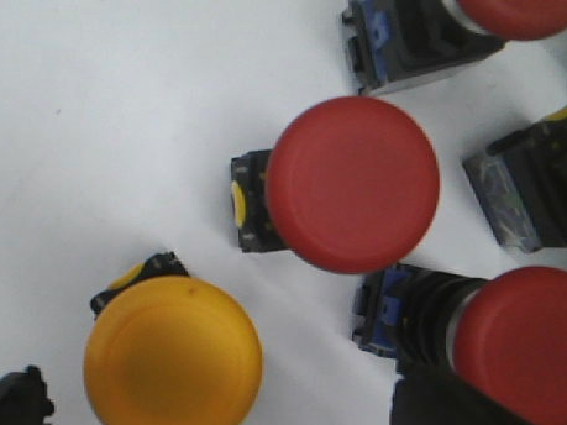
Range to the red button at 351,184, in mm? 129 mm.
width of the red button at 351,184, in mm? 37 mm.
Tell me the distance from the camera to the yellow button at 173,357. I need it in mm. 127 mm.
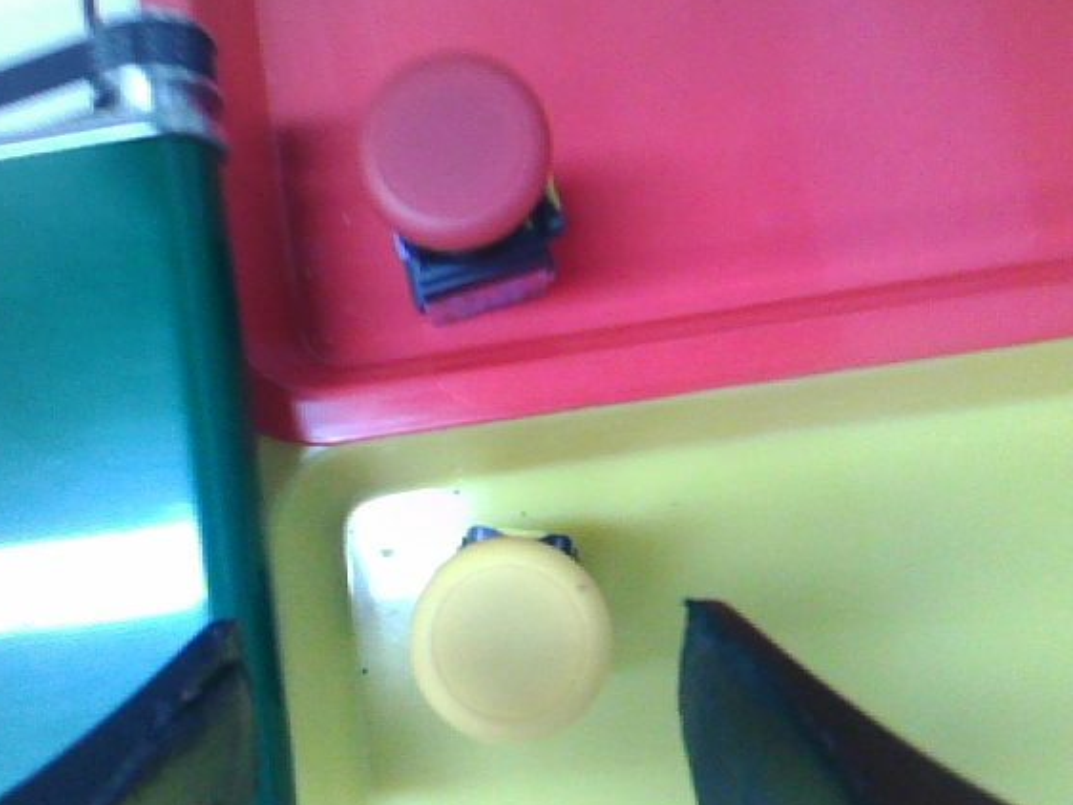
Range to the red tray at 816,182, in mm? 259 mm.
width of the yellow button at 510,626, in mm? 38 mm.
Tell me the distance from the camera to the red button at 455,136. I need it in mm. 186 mm.
